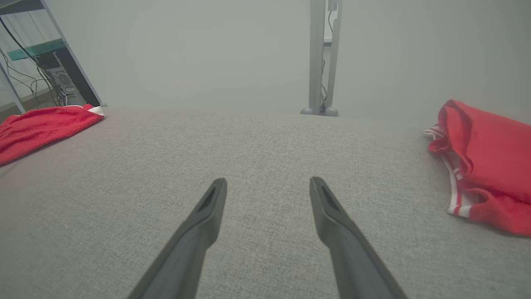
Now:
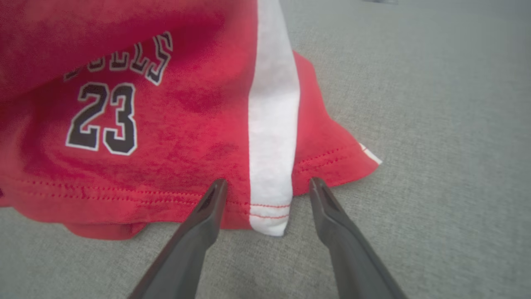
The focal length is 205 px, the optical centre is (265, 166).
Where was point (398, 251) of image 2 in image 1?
[320, 284]
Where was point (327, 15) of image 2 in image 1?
[276, 125]
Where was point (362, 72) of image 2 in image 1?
[297, 162]
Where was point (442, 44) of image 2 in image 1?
[349, 143]
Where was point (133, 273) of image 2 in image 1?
out of view
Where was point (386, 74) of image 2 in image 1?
[312, 163]
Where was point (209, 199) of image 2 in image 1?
on the gripper
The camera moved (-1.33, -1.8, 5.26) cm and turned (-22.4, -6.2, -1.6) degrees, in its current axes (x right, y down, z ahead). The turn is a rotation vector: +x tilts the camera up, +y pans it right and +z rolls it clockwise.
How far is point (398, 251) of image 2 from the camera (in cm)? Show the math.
Match in image 1: (320, 284)
Lens distortion: small
Without the rotation = (320, 284) rotated by (22.4, 6.2, 1.6) degrees = (334, 197)
Disparity in x = 334 - 398 = -64 px
Pixels from centre = 334 - 265 = 69 px
Depth = (focal length × move right - pixels from centre × move ahead) / disparity = (205 × (-1.33) - 69 × 5.26) / (-64) = (-272.65 - 362.94) / (-64) = -635.59 / (-64) = 9.9 cm
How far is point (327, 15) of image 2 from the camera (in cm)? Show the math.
Match in image 1: (276, 125)
Lens distortion: small
Without the rotation = (276, 125) rotated by (22.4, 6.2, 1.6) degrees = (305, 29)
Disparity in x = 305 - 327 = -22 px
Pixels from centre = 305 - 265 = 40 px
Depth = (focal length × move right - pixels from centre × move ahead) / disparity = (205 × (-1.33) - 40 × 5.26) / (-22) = (-272.65 - 210.4) / (-22) = -483.05 / (-22) = 22.0 cm
